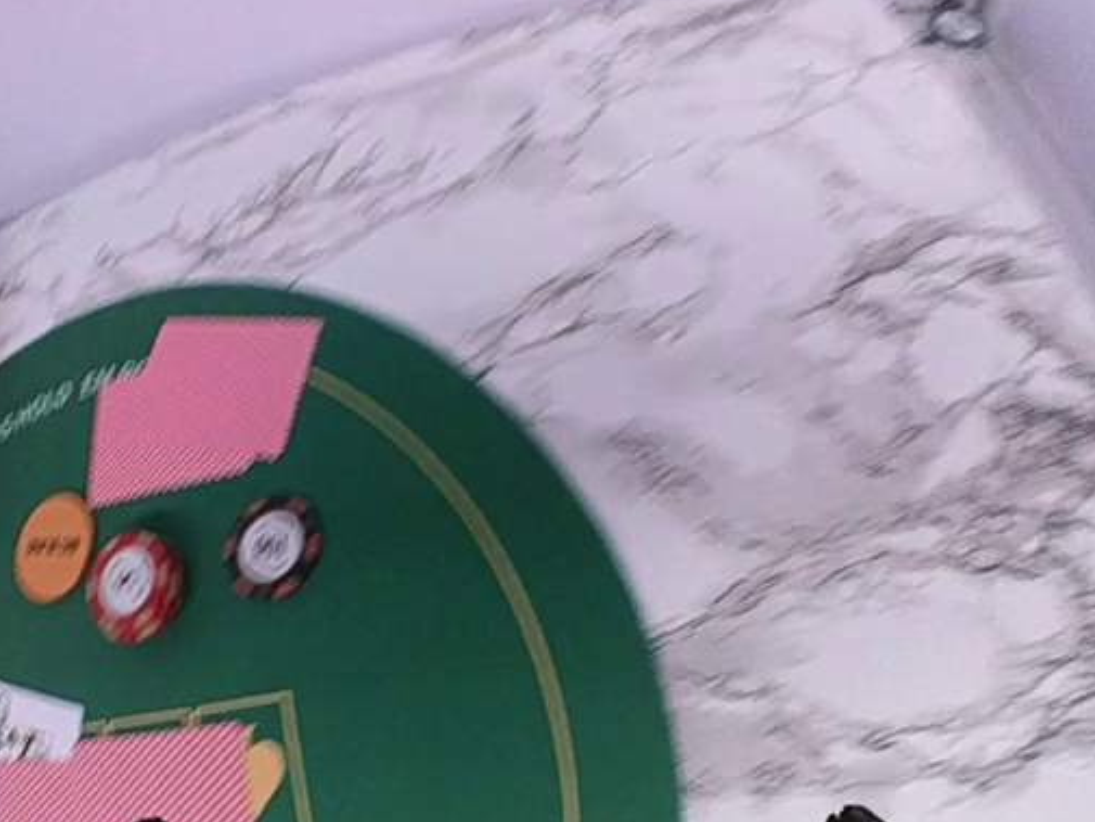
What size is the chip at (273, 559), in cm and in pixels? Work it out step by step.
Real size ≈ 4.0 cm
Endpoints: (273, 497), (273, 599)
Apparent size = 599 - 497 = 102 px
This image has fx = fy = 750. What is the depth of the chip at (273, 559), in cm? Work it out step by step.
Depth = focal length · real size / apparent size = 750 · 4.0 / 102 = 29.4 cm
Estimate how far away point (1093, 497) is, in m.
0.222
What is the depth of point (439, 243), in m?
0.316
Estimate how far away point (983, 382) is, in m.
0.246
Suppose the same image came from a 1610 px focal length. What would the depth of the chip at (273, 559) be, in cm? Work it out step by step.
Depth = focal length · real size / apparent size = 1610 · 4.0 / 102 = 63.1 cm
